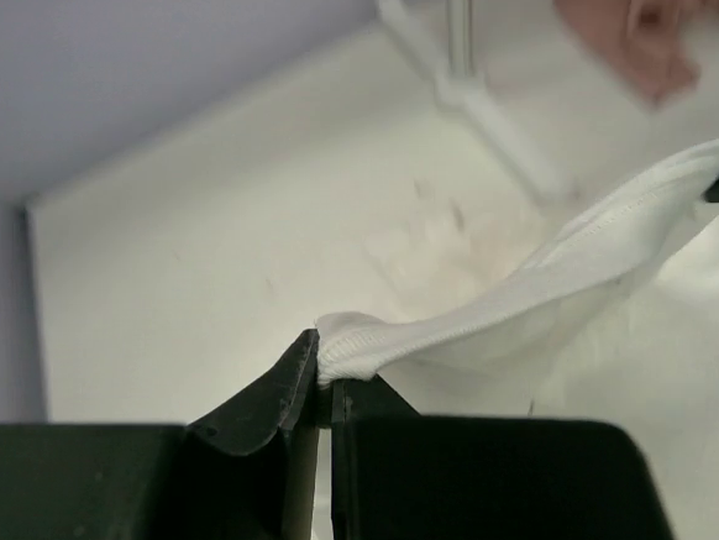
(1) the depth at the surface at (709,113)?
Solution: 475 millimeters
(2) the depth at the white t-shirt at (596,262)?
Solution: 181 millimeters
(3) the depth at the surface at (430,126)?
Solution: 546 millimeters
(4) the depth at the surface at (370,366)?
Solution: 111 millimeters
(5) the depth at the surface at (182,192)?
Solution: 597 millimeters
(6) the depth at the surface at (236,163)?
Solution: 595 millimeters
